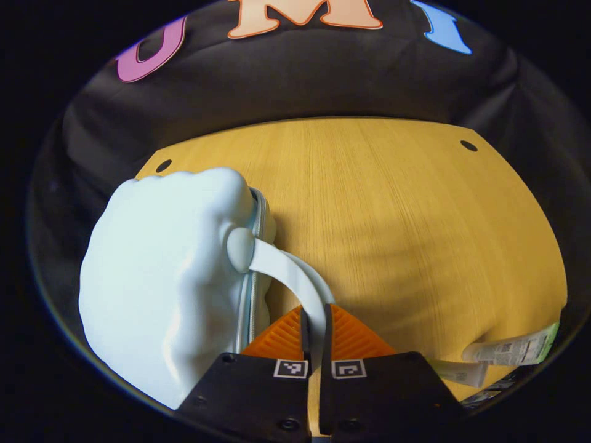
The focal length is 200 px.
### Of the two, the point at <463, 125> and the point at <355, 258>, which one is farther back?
point at <463, 125>

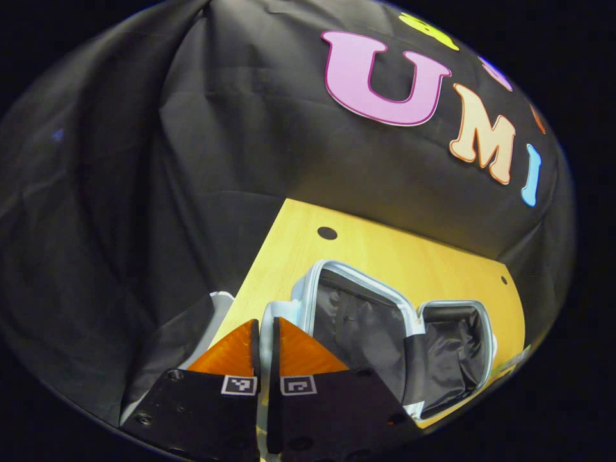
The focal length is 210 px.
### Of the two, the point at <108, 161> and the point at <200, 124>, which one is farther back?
point at <200, 124>

